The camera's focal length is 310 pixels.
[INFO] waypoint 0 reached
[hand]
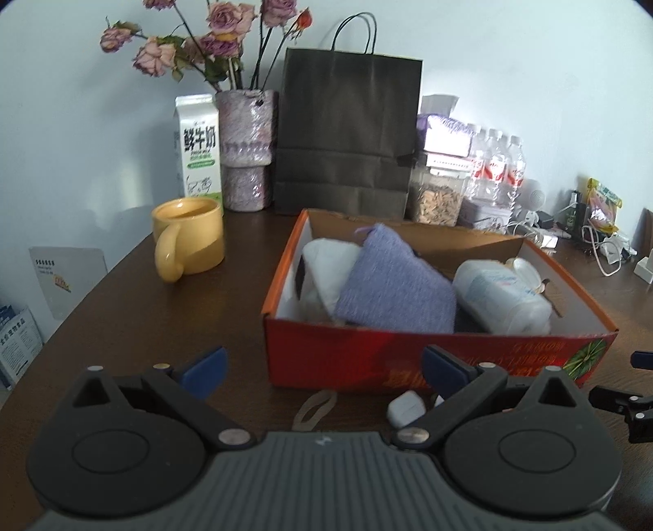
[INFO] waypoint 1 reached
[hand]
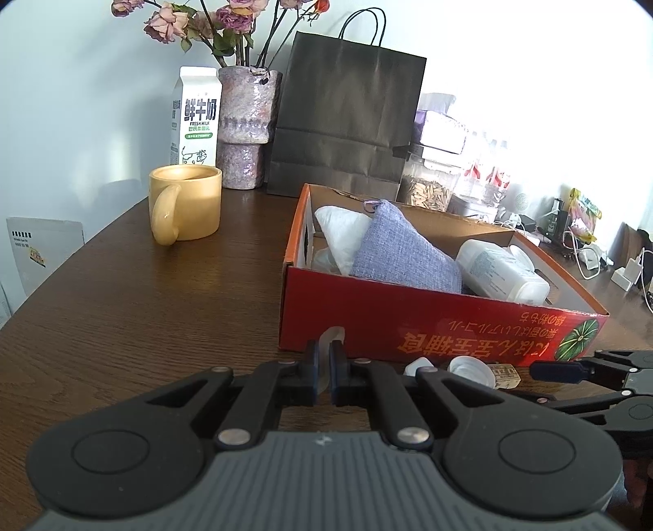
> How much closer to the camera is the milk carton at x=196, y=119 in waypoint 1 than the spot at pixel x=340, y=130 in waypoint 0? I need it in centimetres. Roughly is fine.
8 cm
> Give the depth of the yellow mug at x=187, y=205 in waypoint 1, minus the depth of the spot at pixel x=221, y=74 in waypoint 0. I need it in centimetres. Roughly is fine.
-12 cm
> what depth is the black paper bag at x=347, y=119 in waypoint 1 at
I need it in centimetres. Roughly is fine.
Roughly 52 cm
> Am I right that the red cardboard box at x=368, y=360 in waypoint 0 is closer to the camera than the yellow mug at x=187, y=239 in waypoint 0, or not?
Yes
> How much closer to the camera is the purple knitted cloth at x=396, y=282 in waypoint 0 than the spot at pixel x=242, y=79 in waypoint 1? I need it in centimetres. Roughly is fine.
20 cm
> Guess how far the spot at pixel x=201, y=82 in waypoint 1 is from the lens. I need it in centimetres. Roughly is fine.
Roughly 41 cm
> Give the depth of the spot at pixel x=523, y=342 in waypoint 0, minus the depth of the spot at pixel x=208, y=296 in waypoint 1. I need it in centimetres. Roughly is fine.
-7 cm
